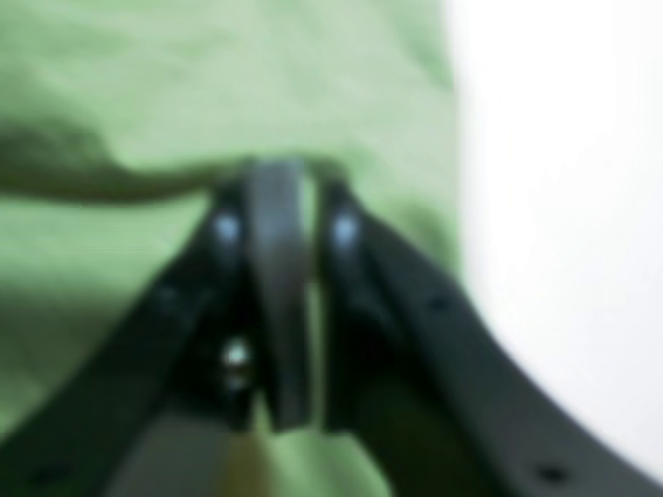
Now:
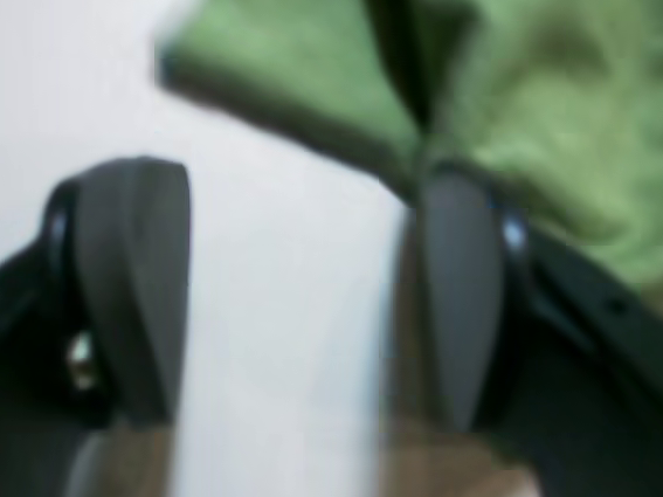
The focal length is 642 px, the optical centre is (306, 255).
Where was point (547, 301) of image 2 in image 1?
on the gripper
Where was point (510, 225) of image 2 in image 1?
on the gripper
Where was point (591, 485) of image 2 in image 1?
on the gripper
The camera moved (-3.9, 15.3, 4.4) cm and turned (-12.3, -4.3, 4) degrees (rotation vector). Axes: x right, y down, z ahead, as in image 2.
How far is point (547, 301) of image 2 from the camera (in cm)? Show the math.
Same point in image 1: it moves with the camera, so can't triangulate
Depth ≈ 8.0 cm
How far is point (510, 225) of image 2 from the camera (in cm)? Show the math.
Same point in image 1: it moves with the camera, so can't triangulate
Depth ≈ 8.5 cm
